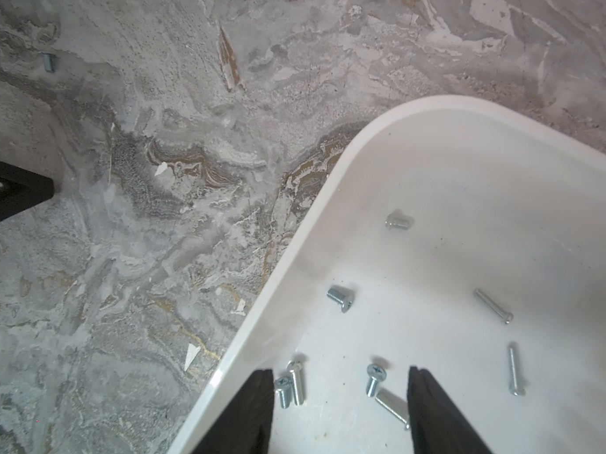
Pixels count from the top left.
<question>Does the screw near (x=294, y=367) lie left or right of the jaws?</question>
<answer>left</answer>
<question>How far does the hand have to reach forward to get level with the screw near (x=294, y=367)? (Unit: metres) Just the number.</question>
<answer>0.066</answer>
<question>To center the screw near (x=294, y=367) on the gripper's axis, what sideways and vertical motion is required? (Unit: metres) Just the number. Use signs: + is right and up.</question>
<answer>-0.032, -0.078</answer>
